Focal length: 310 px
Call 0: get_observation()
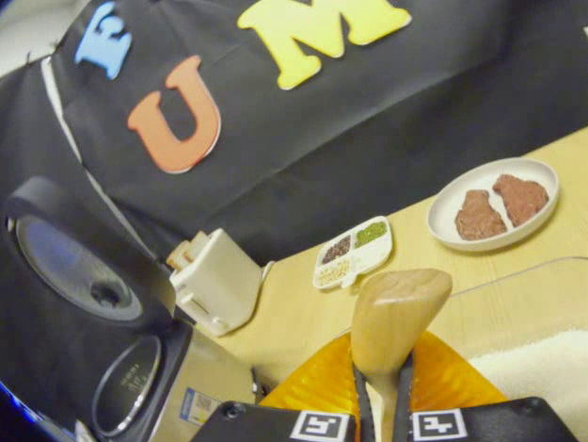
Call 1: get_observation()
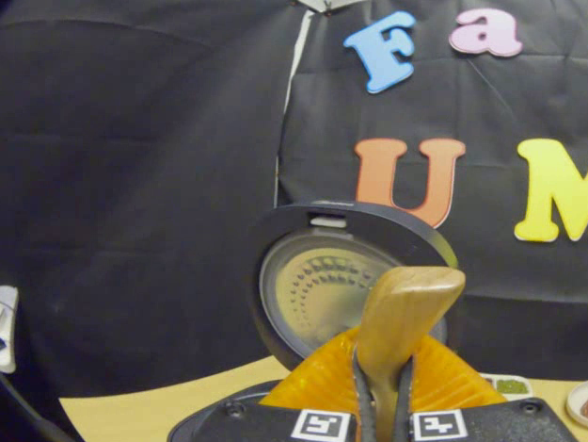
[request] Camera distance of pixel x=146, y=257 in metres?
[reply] 0.944m
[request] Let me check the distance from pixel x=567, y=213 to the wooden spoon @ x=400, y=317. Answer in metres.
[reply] 0.752m
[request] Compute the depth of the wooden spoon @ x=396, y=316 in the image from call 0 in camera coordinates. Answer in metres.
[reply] 0.091m
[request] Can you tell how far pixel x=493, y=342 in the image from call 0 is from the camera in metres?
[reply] 0.213m
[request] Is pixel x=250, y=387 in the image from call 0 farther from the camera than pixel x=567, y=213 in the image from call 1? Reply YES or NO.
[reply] NO
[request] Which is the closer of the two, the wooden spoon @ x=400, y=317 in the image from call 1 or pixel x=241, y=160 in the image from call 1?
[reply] the wooden spoon @ x=400, y=317 in the image from call 1
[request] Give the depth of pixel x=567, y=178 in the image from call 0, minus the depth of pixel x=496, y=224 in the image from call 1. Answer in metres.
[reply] -0.310m
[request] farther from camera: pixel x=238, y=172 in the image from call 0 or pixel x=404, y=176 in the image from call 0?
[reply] pixel x=238, y=172 in the image from call 0
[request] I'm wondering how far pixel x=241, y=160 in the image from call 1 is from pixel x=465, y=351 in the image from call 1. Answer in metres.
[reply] 0.926m
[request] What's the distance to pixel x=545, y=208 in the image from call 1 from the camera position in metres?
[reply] 0.549m
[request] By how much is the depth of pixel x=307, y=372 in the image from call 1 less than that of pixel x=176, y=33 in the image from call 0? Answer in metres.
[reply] 0.560m
